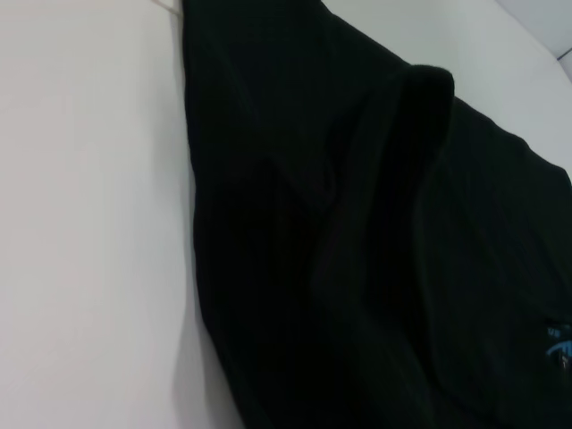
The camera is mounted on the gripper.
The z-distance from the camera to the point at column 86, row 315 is 7.1 in.
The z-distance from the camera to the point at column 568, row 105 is 35.4 in.
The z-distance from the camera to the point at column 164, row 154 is 9.6 in.
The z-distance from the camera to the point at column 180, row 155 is 9.8 in.
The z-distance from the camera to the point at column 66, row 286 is 7.1 in.
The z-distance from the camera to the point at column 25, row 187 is 7.5 in.
